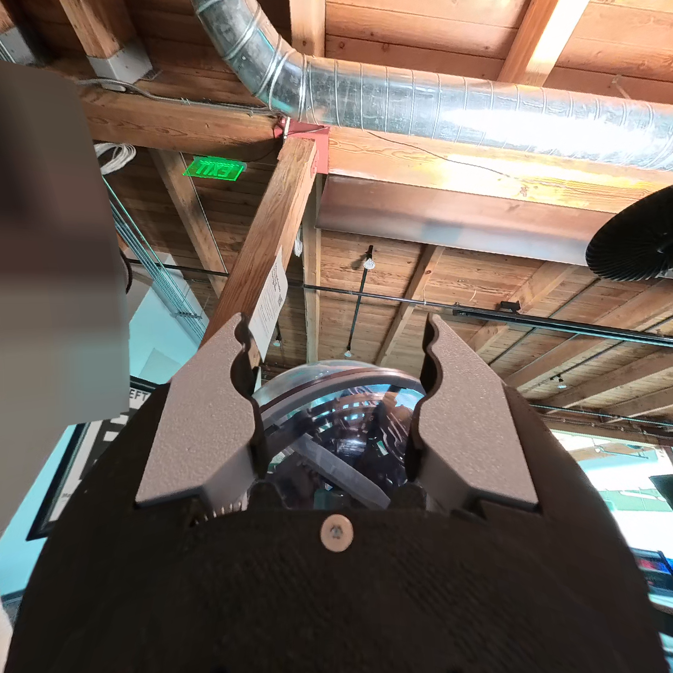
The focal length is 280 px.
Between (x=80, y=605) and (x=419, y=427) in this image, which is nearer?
(x=80, y=605)

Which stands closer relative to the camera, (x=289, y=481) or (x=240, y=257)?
(x=289, y=481)

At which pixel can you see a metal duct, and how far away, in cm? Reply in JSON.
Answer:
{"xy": [437, 106], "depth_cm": 132.5}

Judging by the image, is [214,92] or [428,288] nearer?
[214,92]

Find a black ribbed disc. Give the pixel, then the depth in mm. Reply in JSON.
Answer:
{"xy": [633, 240], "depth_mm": 935}

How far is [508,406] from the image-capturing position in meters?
0.08

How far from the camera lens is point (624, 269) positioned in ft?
3.41

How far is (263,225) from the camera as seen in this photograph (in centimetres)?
131.5

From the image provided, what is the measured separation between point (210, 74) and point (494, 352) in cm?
477.5

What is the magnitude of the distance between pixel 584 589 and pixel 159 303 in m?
4.14

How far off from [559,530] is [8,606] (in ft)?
10.44

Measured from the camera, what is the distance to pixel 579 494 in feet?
0.20

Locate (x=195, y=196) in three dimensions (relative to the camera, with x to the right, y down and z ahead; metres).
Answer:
(-1.380, -1.367, 2.763)

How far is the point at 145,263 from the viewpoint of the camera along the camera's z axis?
3.09m

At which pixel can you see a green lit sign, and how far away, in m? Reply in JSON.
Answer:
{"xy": [215, 171], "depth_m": 1.983}

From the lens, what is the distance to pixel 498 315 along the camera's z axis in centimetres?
312.0

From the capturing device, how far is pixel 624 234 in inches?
36.54

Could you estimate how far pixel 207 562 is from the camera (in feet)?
0.15

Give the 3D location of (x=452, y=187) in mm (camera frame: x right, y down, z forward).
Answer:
(765, -983, 1865)

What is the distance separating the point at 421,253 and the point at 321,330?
216.5 cm
